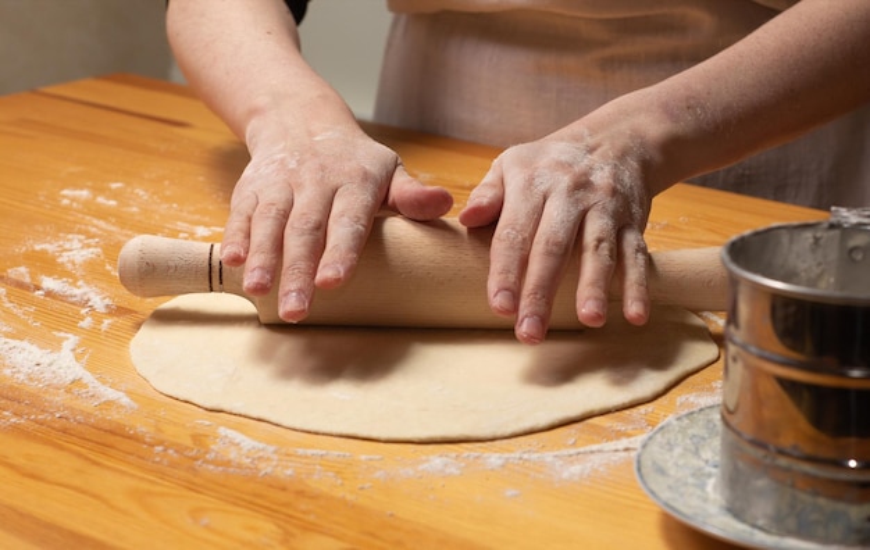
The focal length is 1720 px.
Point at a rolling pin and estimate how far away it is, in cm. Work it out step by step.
Position in the image: (410, 279)
Endpoints: (118, 271), (727, 284)
Apparent size = sqrt((727 - 118)^2 + (284 - 271)^2) = 609 px
Real size: about 39.8 cm
Distance = focal length * real size / apparent size = 1720 * 39.8 / 609 = 112.4 cm
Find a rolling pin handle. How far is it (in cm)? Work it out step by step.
Position in the image: (171, 267)
Endpoints: (118, 263), (228, 271)
Apparent size = sqrt((228 - 118)^2 + (271 - 263)^2) = 110 px
Real size: about 7.2 cm
Distance = focal length * real size / apparent size = 1720 * 7.2 / 110 = 112.6 cm
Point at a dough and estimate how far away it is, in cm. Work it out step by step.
Position in the image: (410, 370)
Endpoints: (135, 361), (710, 361)
Apparent size = 710 - 135 = 575 px
Real size: about 36.2 cm
Distance = focal length * real size / apparent size = 1720 * 36.2 / 575 = 108.3 cm
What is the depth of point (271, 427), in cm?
101.6
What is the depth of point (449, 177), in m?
1.44
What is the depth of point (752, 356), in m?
0.84
